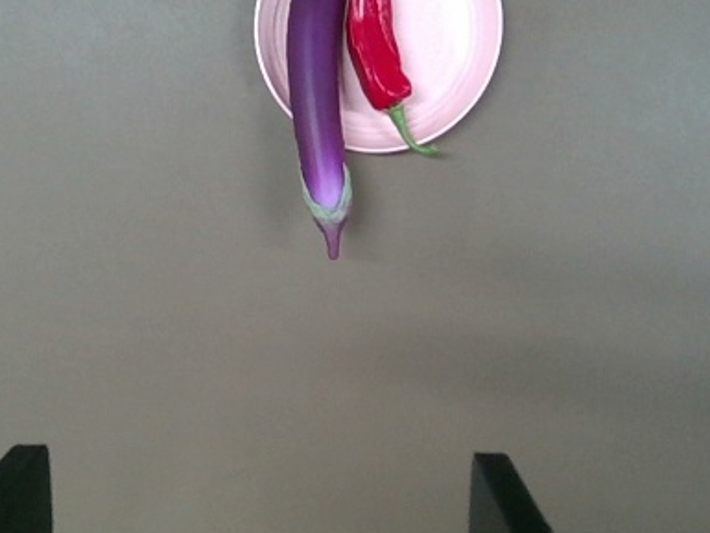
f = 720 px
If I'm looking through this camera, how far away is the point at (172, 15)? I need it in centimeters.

57.7 cm

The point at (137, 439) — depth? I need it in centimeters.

65.3 cm

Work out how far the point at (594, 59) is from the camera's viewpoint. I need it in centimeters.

59.9 cm

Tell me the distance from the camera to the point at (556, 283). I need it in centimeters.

63.6 cm

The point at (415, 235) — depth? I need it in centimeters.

62.4 cm

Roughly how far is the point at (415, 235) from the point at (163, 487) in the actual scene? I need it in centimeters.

32.9 cm

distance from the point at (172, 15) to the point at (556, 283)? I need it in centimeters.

40.0 cm

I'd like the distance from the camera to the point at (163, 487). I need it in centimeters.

66.3 cm

